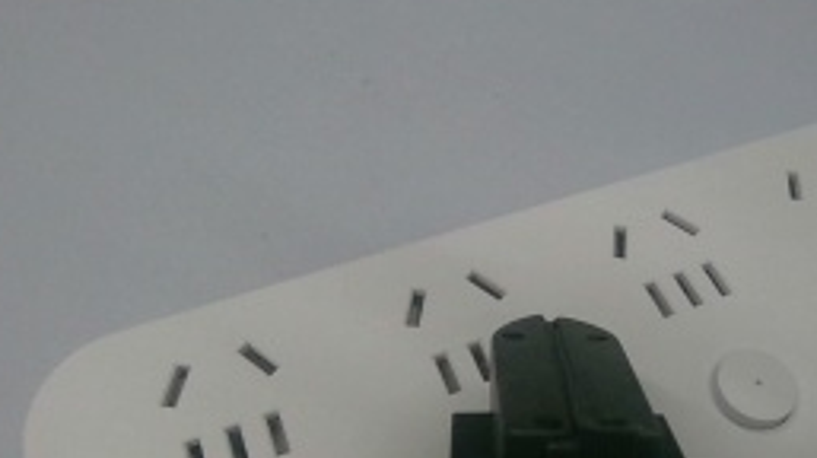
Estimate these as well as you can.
If this photo were printed and then turned round through a full circle, which side would the round button @ x=751, y=376 be on, right or left?

Right.

If you guide a person facing the camera toward the round button @ x=751, y=376 by clock directions, with 12 straight ahead, is it closer to 3 o'clock or 9 o'clock?

9 o'clock.

